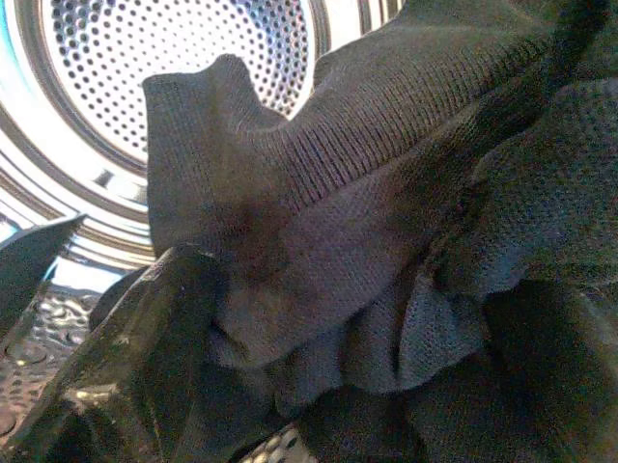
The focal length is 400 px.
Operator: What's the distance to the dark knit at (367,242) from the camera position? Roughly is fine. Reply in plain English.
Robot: Depth: 74 millimetres.
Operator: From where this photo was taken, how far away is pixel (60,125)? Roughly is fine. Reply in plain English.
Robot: Close to 442 millimetres.
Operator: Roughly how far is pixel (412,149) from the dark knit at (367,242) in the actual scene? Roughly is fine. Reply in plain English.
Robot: About 19 millimetres apart.
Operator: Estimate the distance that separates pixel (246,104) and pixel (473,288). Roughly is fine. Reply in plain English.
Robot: It comes to 68 millimetres.
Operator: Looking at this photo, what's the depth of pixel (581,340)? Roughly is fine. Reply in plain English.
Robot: I'd estimate 61 millimetres.
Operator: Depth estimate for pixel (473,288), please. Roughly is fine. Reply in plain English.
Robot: Depth: 66 millimetres.
